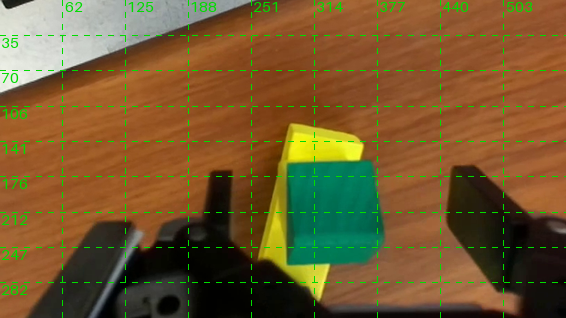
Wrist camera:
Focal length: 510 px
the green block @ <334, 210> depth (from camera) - 18 cm
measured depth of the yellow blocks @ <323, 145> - 20 cm
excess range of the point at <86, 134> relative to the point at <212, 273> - 11 cm
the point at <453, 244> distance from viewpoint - 24 cm
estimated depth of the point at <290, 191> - 19 cm
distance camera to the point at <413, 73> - 21 cm
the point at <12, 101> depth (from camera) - 21 cm
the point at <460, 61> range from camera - 21 cm
